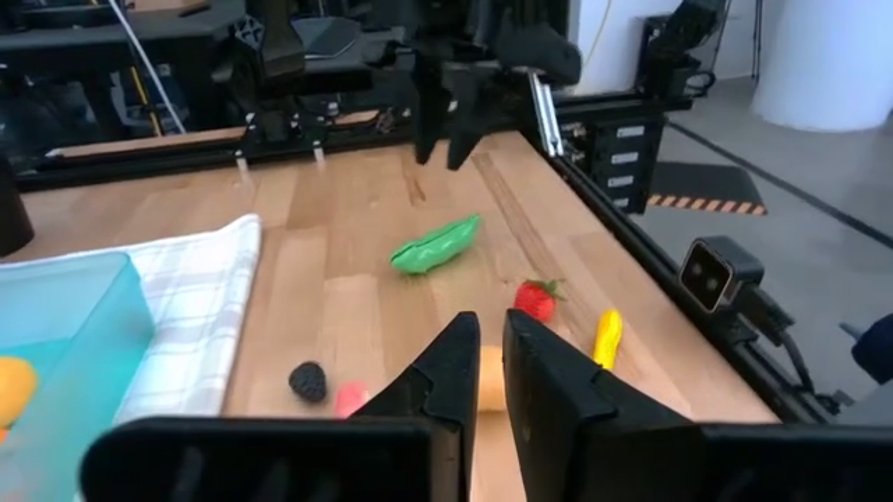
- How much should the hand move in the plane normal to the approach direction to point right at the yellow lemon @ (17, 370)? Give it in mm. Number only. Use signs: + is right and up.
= [-285, -110]
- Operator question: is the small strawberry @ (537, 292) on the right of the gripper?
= Yes.
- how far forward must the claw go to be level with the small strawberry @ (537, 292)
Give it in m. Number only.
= 0.213
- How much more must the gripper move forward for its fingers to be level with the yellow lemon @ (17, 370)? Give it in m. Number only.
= 0.144
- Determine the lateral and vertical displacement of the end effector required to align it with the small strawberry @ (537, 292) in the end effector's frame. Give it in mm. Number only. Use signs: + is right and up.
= [54, -86]
